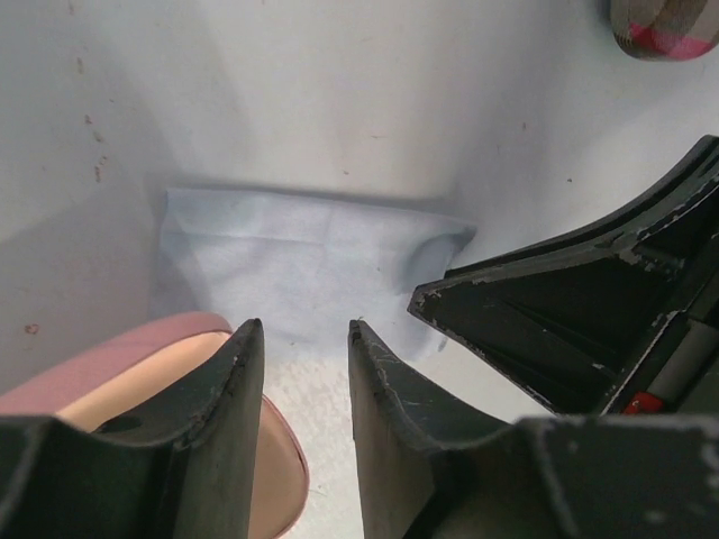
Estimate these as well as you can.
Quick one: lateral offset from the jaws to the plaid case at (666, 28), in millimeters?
right: 146 mm
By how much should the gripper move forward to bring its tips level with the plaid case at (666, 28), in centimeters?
11.6 cm
